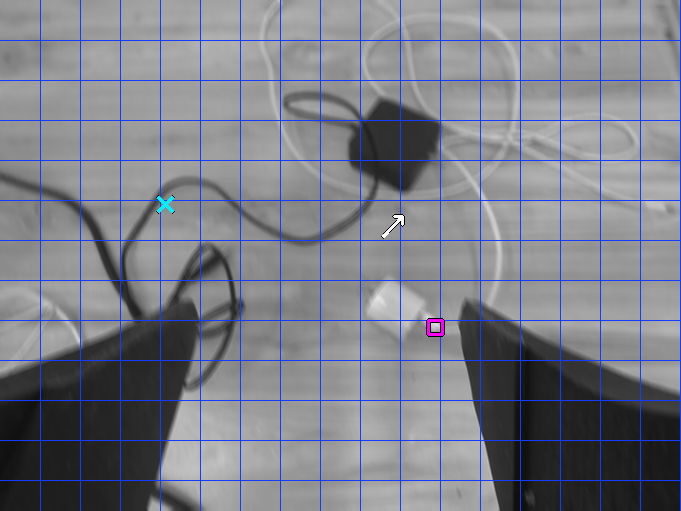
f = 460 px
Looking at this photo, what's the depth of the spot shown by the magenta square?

34.1 centimetres.

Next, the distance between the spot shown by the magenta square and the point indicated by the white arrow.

10.2 centimetres.

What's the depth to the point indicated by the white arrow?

39.1 centimetres.

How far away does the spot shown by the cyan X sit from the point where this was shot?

41.0 centimetres.

